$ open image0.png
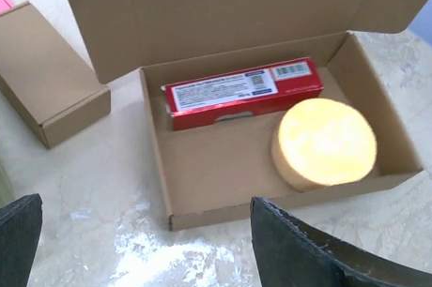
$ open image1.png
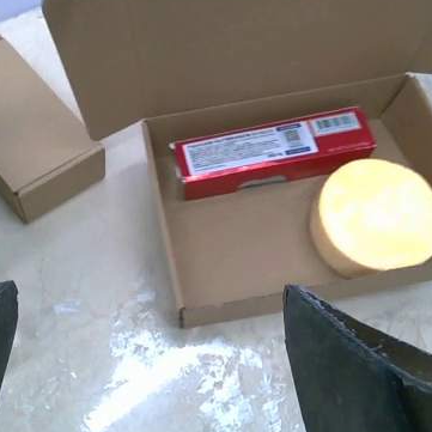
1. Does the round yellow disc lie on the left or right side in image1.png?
right
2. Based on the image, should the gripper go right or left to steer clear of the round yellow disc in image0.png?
left
